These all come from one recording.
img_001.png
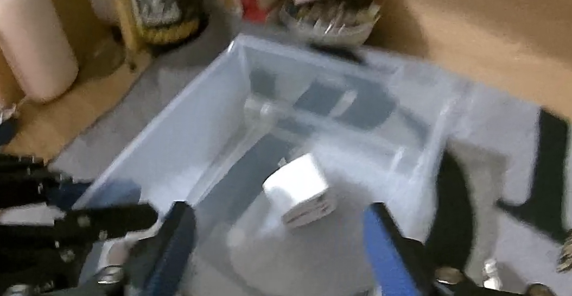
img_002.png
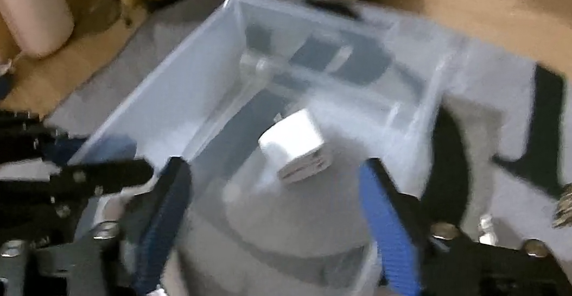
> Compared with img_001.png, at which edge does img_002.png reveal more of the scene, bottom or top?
Bottom
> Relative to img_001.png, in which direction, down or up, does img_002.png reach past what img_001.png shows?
Down
